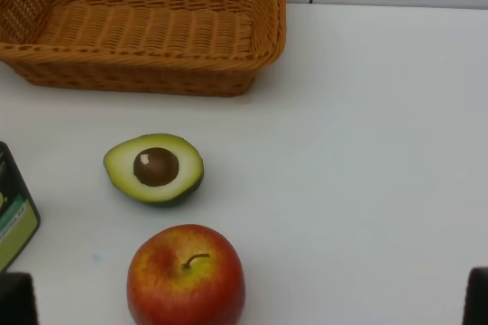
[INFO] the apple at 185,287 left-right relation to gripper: Left
